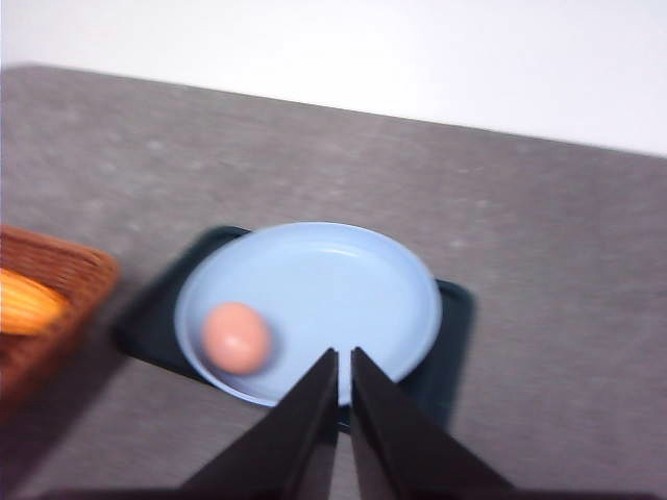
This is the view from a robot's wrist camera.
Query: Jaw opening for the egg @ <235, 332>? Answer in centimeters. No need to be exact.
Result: The egg @ <235, 332>: about 5 centimeters.
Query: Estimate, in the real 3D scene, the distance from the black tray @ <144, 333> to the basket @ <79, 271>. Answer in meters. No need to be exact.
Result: About 0.07 meters.
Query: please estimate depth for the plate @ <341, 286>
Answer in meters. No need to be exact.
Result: Estimated at 0.41 meters.
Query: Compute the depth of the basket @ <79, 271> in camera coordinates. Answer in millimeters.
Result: 360 millimeters or so.
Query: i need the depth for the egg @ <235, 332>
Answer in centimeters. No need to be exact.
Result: It's roughly 32 centimeters from the lens.
